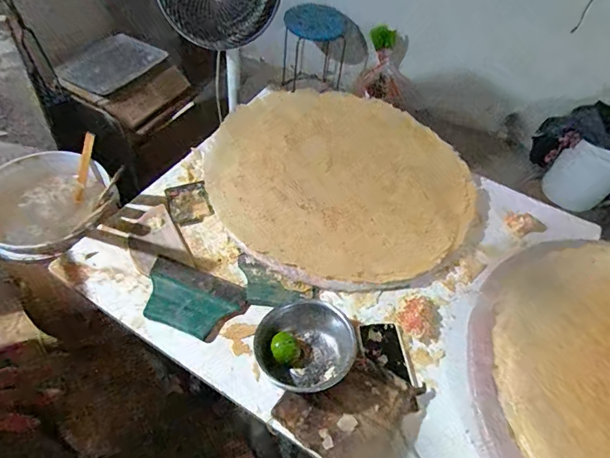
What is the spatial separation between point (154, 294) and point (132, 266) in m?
0.083

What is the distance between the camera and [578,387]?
72.5 centimetres

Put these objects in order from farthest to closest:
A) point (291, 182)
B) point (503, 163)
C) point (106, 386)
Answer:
point (503, 163) > point (106, 386) > point (291, 182)

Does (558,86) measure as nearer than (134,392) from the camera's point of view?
No

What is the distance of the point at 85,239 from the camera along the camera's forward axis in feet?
2.725

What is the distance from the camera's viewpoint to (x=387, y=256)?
88.5 centimetres

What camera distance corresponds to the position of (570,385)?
725 millimetres

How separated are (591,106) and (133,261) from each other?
2.053 m

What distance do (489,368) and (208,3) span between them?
3.295ft

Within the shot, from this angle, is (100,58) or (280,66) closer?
(100,58)

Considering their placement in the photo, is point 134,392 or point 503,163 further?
point 503,163

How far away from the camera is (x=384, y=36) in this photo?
1982 millimetres

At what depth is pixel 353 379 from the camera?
71.9cm

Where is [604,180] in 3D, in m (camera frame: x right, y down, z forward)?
(1.398, -0.226, 1.999)

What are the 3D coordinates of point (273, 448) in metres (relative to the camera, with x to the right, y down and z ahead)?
(-0.091, 0.621, 1.200)

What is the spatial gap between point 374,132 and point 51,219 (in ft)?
2.750

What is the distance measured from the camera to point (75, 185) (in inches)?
39.68

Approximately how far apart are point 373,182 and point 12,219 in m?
0.870

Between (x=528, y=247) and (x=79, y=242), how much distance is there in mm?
953

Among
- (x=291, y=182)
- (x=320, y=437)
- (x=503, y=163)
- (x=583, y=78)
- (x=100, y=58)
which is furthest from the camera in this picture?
(x=503, y=163)

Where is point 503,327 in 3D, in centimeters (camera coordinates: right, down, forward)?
(36.5, 18.1, 78.4)

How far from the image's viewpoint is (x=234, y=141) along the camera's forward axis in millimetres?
1042

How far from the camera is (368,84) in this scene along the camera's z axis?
2.105 m
